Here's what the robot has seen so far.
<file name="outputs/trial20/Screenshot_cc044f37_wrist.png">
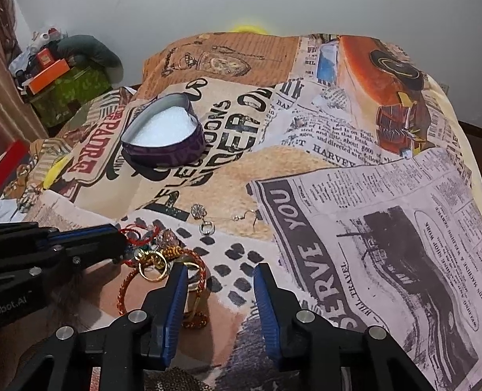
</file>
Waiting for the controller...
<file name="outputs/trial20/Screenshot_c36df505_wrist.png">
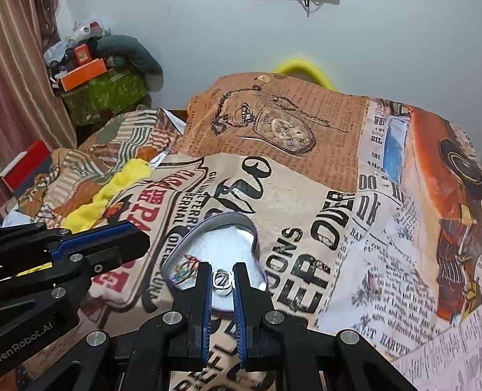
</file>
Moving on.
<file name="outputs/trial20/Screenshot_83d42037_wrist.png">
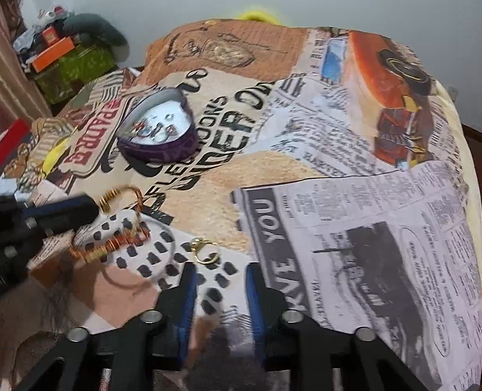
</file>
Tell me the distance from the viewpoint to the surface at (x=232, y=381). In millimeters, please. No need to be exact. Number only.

100

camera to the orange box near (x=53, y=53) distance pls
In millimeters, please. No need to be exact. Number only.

940

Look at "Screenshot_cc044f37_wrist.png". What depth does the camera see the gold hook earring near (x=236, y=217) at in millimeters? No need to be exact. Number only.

174

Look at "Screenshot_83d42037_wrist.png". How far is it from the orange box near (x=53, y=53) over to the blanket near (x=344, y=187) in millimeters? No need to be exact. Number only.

1626

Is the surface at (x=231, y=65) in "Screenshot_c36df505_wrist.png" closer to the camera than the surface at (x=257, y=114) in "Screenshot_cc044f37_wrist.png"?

nope

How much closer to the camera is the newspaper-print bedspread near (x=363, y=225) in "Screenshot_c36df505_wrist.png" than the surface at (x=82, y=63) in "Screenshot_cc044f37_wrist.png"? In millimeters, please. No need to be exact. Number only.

888

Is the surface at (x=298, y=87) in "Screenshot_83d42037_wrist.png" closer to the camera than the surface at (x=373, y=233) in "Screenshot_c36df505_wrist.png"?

nope

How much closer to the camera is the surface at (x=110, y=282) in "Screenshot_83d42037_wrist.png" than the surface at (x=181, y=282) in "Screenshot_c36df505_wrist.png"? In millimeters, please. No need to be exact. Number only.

71

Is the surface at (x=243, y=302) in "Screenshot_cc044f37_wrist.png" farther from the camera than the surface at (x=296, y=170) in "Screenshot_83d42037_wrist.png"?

nope

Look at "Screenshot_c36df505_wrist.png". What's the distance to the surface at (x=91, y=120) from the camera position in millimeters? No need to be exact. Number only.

1331

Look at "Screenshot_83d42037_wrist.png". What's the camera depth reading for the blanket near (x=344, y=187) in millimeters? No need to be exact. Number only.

225

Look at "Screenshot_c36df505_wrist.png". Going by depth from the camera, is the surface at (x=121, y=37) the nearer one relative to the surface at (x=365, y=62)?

nope

